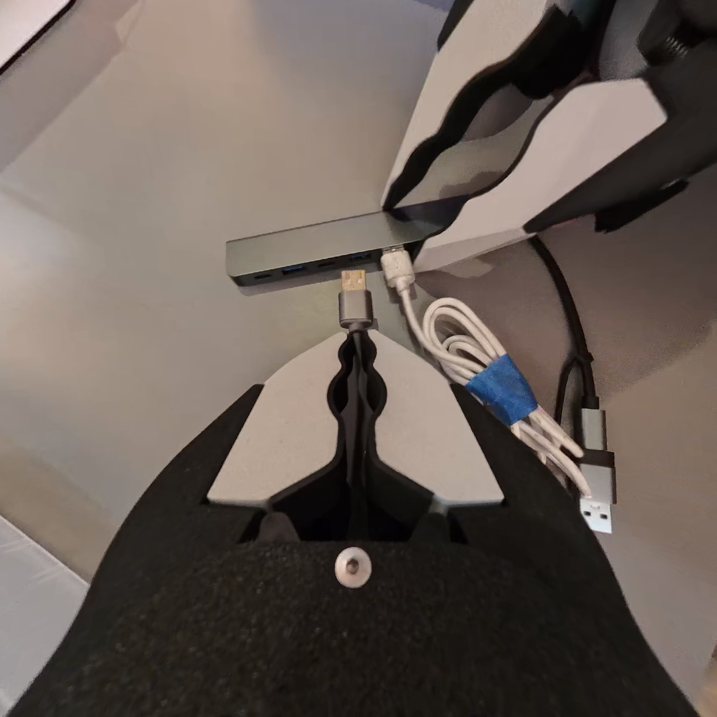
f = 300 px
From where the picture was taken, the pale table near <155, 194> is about 188 millimetres away.
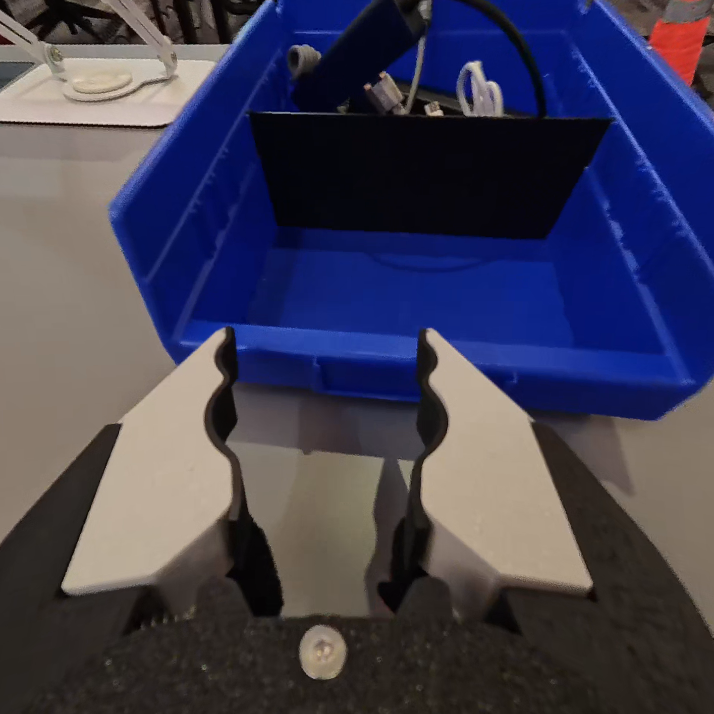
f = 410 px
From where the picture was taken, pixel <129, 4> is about 362 millimetres away.
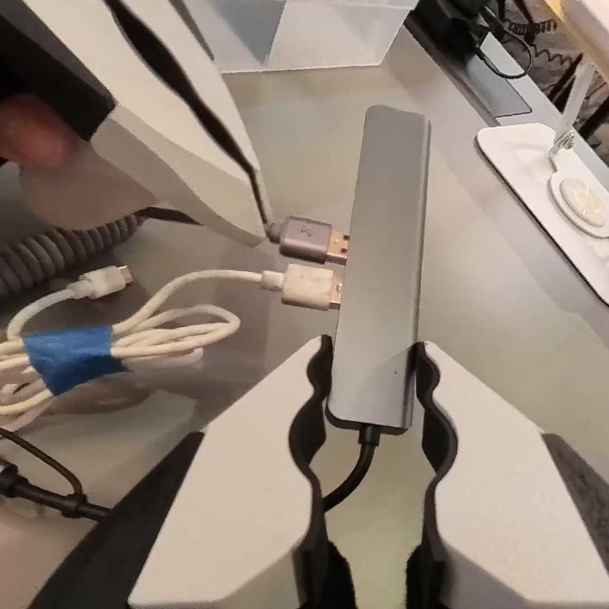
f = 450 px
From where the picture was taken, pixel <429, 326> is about 280 millimetres away.
